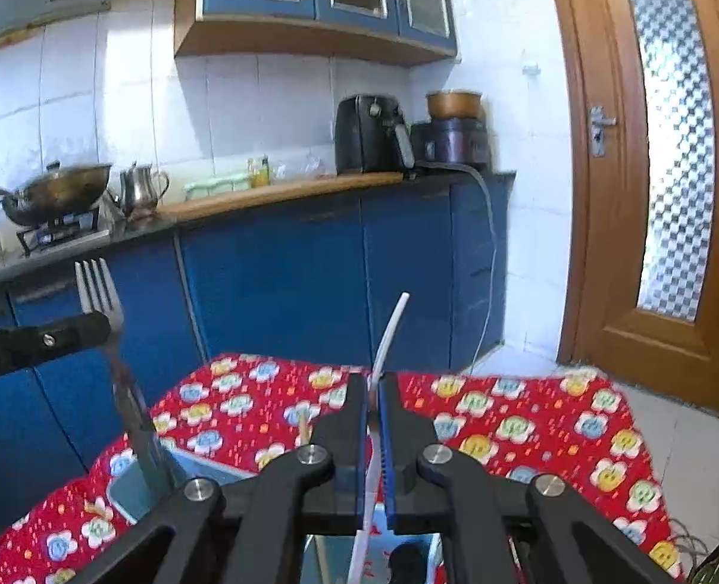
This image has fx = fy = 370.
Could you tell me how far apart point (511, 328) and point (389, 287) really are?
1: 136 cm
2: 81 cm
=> 2
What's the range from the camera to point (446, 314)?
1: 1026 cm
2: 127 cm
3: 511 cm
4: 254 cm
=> 2
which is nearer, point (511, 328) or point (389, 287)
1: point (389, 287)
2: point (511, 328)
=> 1
